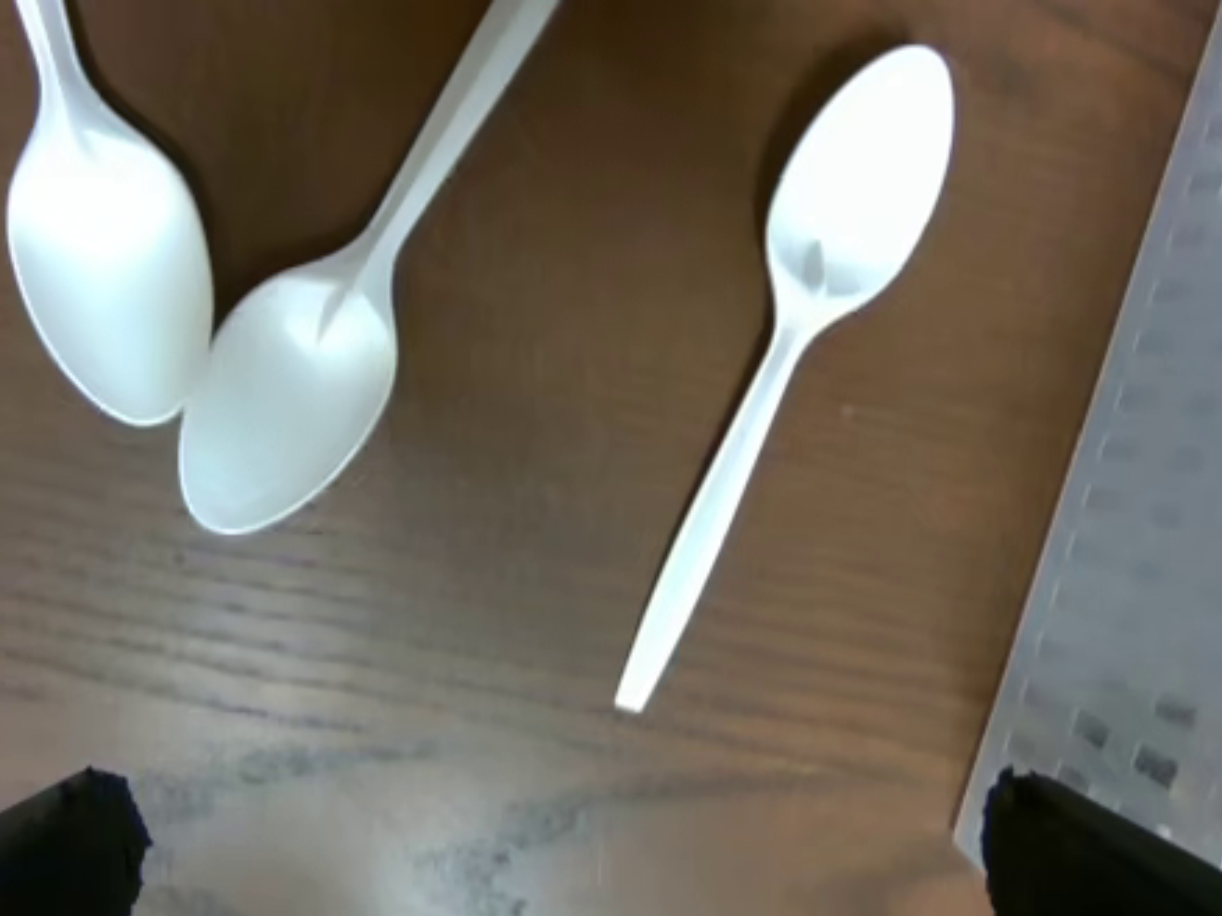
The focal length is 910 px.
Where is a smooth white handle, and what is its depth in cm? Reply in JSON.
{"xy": [702, 530], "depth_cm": 22.7}
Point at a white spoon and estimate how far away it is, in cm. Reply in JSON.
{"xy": [858, 193], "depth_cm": 21.0}
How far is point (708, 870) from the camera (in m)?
0.247
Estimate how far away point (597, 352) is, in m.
0.214
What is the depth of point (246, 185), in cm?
19.3
